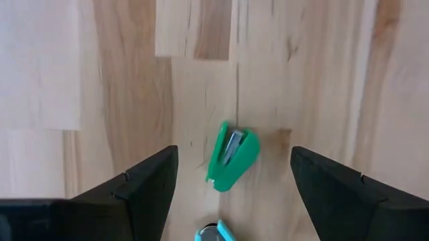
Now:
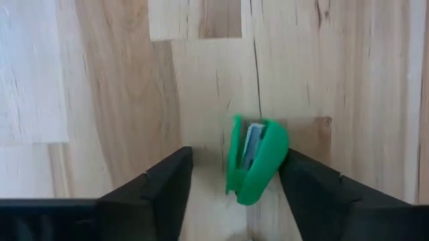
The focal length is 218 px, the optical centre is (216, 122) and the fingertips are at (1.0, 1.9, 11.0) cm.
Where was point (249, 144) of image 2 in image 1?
[230, 146]
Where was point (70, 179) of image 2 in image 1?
[79, 161]
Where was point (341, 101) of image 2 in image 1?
[301, 118]
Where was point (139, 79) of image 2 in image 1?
[143, 85]
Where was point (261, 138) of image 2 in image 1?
[240, 143]
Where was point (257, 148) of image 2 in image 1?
[236, 150]
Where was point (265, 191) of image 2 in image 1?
[235, 183]
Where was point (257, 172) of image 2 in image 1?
[233, 168]
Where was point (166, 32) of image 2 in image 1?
[168, 50]
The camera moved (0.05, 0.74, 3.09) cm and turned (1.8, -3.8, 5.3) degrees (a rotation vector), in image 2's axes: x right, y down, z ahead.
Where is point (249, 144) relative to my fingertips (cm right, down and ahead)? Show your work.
In image 1: (230, 146)
Lens distortion: small
With the camera's turn undone = (230, 146) rotated by (-1.8, 3.8, -5.3) degrees = (247, 151)
Shift in y = 151 - 144 = 7 px, too small to triangulate
Depth by eye ≈ 10.4 cm
Right of the camera = (x - centre x) × depth / focal length = (249 - 216) × 10.4 / 218 = 1.6 cm
Down from the camera = (y - centre y) × depth / focal length = (144 - 122) × 10.4 / 218 = 1.0 cm
From the fingertips = (right, down, depth) - fingertips = (1.6, 1.0, 10.4) - (1.0, 1.9, 11.0) = (0.6, -0.9, -0.6) cm
Is that point where the fingertips would close? maybe
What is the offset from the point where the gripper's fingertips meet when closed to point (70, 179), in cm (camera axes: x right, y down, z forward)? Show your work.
In image 1: (79, 161)
Lens distortion: small
With the camera's turn undone = (79, 161) rotated by (-1.8, 3.8, -5.3) degrees = (102, 178)
Shift in x = 102 - 70 = 32 px
Pixels from centre = 102 - 216 = -114 px
Depth = (focal length × move right - pixels from centre × move ahead) / shift = (218 × 0.05 - (-114) × 3.09) / 32 = (10.9 - (-352.26)) / 32 = 363.16 / 32 = 11.3 cm
Right of the camera = (x - centre x) × depth / focal length = (70 - 216) × 11.3 / 218 = -7.6 cm
Down from the camera = (y - centre y) × depth / focal length = (179 - 122) × 11.3 / 218 = 3.0 cm
From the fingertips = (right, down, depth) - fingertips = (-7.6, 3.0, 11.3) - (1.0, 1.9, 11.0) = (-8.6, 1.1, 0.3) cm
Is that point where the fingertips would close? no
